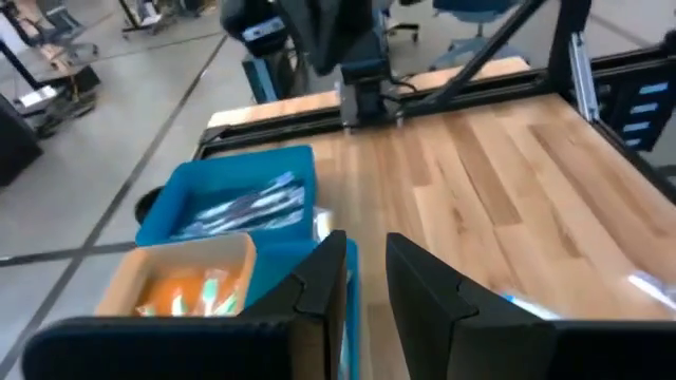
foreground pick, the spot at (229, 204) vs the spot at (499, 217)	The spot at (499, 217).
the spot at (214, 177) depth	62.3 cm.
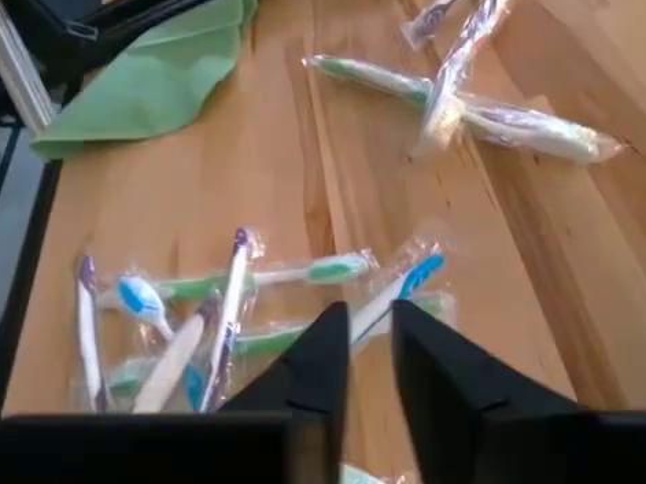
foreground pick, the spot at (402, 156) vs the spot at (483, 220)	The spot at (483, 220).
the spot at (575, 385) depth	17.1 cm.
